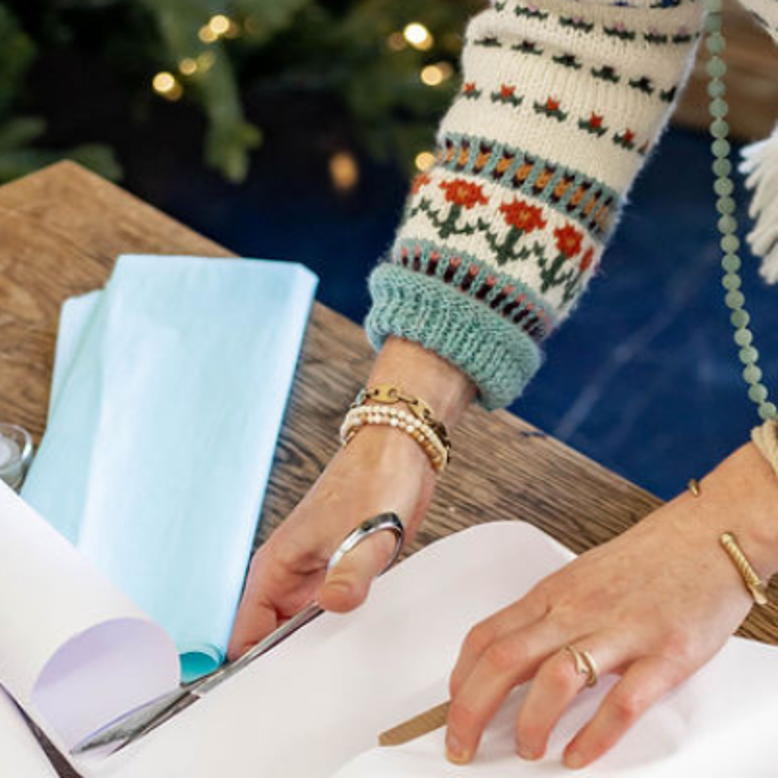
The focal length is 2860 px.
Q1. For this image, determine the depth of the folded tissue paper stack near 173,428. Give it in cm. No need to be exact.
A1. Around 148 cm.

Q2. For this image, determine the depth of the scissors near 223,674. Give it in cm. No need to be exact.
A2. Around 129 cm.

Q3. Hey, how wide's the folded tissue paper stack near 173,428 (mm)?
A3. Around 119 mm.

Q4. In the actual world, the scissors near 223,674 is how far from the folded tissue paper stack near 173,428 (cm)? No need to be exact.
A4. Around 23 cm.

